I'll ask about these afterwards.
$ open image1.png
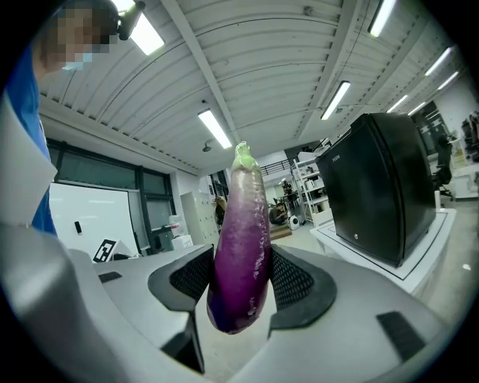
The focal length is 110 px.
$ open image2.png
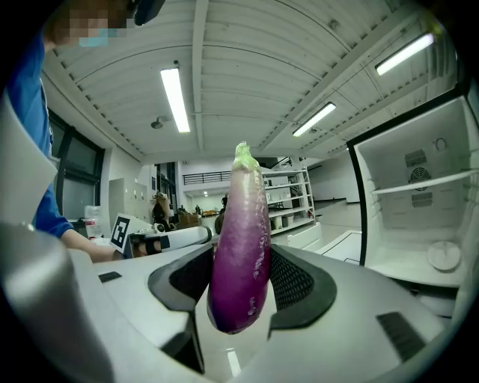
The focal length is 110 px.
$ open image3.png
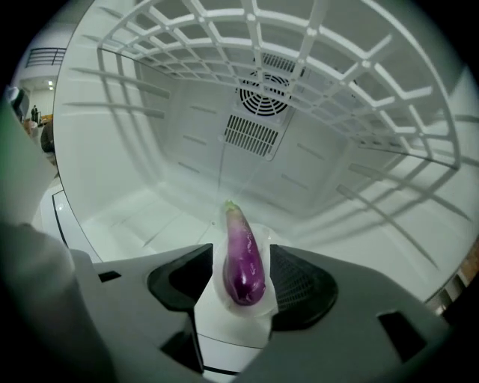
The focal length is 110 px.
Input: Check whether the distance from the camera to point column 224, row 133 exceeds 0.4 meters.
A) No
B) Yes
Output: A) No
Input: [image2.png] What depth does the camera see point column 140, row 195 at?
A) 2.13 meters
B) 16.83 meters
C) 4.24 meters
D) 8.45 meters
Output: A) 2.13 meters
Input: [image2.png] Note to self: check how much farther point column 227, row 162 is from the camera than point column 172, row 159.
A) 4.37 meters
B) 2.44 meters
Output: B) 2.44 meters
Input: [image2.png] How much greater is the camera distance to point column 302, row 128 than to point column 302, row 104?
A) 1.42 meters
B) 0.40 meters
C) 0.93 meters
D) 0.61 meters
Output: B) 0.40 meters
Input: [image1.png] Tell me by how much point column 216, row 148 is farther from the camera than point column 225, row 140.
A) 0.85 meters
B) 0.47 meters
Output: A) 0.85 meters
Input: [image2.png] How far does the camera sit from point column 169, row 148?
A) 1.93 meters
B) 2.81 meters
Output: B) 2.81 meters
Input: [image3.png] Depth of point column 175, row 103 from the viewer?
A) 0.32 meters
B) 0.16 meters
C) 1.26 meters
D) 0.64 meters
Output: B) 0.16 meters
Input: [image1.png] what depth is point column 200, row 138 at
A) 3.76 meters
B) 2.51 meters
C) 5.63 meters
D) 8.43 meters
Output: B) 2.51 meters
